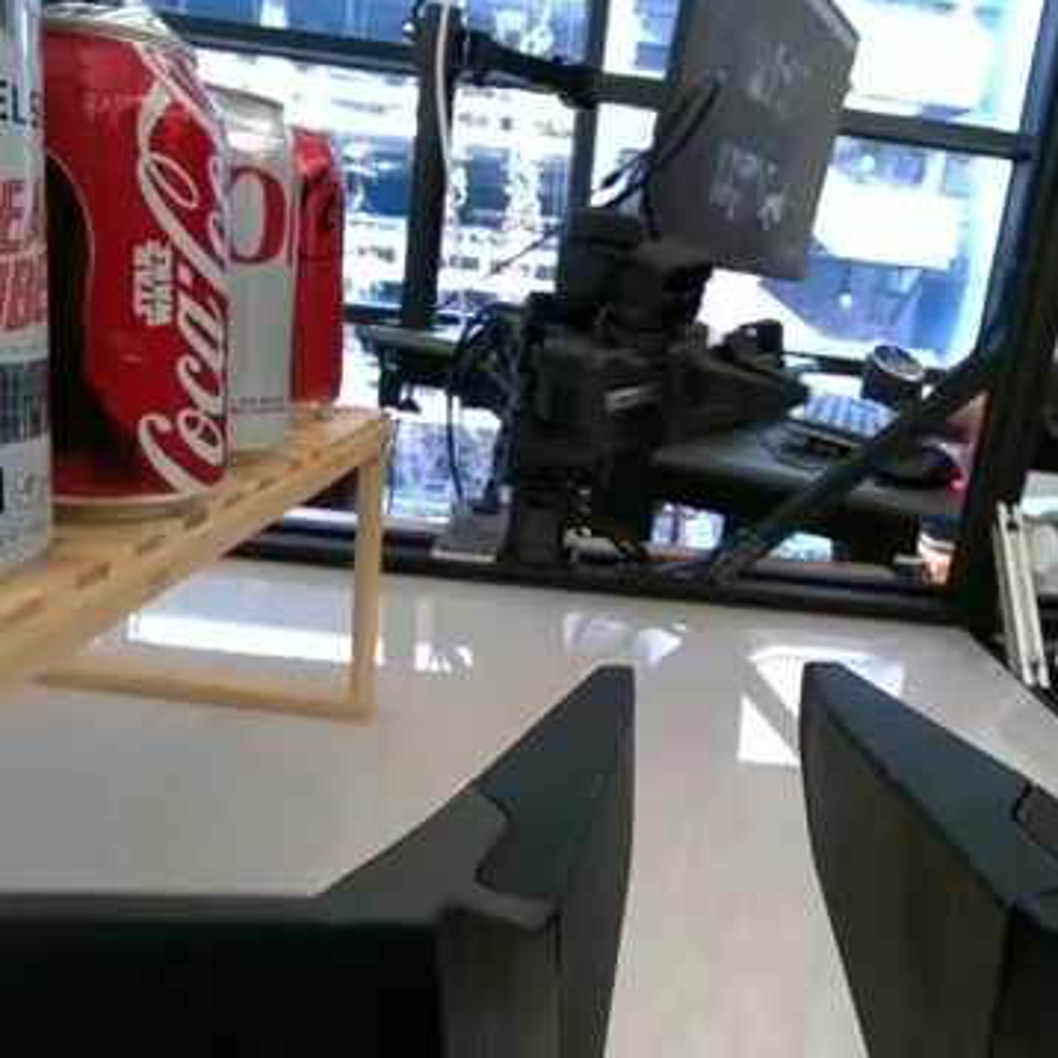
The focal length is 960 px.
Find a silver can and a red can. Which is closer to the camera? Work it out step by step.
Silver can: pixel (264, 187), depth ≈ 30.8 cm
Red can: pixel (323, 181), depth ≈ 40.1 cm
Depths: 30.8 < 40.1
Closer: silver can
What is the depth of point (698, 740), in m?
0.547
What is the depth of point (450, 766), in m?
0.486
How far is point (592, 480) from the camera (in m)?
0.762
